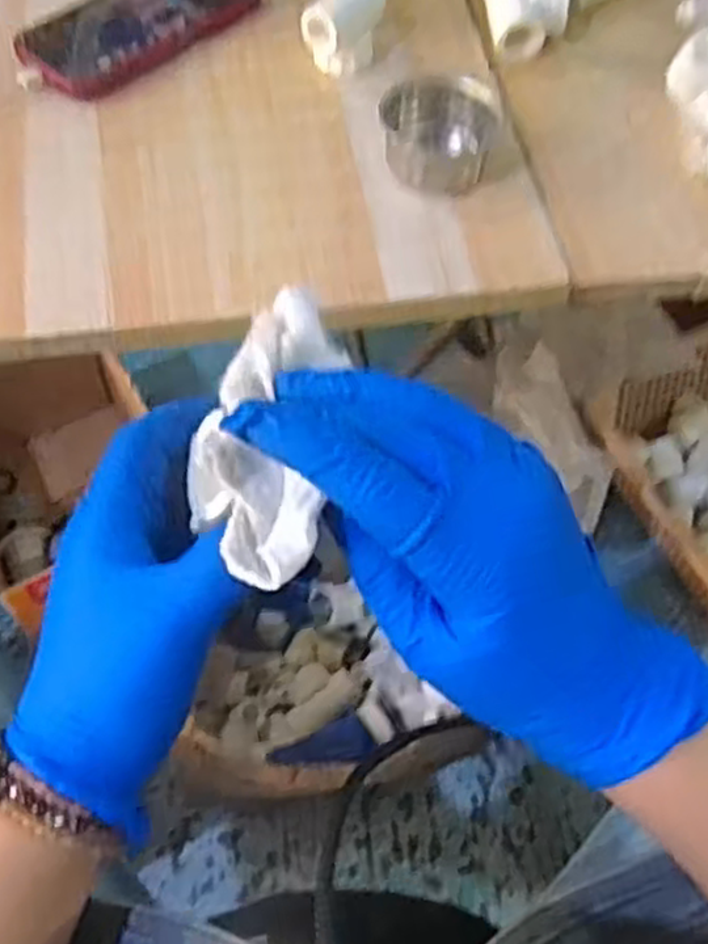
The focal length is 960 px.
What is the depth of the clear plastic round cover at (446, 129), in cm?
59.9
